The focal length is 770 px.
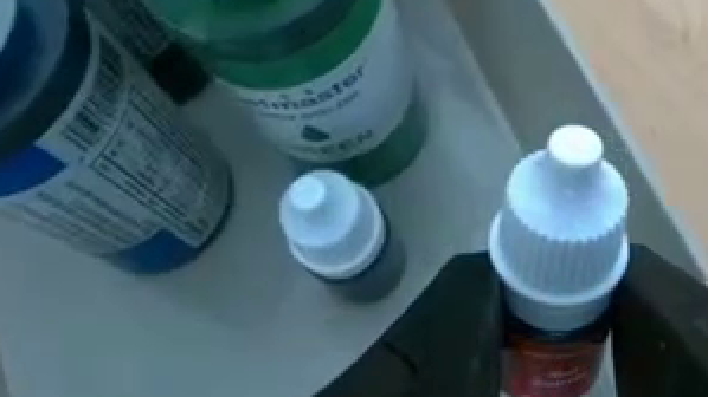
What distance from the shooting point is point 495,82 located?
0.170 m

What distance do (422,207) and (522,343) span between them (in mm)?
76

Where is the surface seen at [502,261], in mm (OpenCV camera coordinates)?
(18, 8, 93)

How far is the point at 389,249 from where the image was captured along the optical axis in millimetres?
156

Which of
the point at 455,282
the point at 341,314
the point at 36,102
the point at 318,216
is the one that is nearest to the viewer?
the point at 455,282

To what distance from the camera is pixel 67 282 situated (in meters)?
0.186

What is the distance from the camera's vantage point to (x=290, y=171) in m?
0.183

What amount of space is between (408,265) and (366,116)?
0.041 metres

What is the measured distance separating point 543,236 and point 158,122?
0.275 feet

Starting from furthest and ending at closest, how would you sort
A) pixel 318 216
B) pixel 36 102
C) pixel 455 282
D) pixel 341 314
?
pixel 341 314
pixel 318 216
pixel 36 102
pixel 455 282

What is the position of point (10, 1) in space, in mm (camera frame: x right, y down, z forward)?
(-45, -27, 109)

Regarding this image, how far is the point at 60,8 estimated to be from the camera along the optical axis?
0.380 ft

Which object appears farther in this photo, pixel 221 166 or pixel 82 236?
pixel 221 166

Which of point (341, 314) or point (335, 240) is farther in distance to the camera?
point (341, 314)

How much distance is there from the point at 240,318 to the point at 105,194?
48 mm

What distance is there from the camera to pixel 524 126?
0.162 metres

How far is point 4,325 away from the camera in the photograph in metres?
0.185

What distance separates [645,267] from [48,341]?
137 mm

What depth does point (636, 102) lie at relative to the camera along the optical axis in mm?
174

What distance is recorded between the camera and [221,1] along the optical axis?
4.17 inches

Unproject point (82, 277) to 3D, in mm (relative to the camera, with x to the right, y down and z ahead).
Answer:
(-60, 17, 185)

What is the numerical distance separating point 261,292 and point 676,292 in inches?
4.22
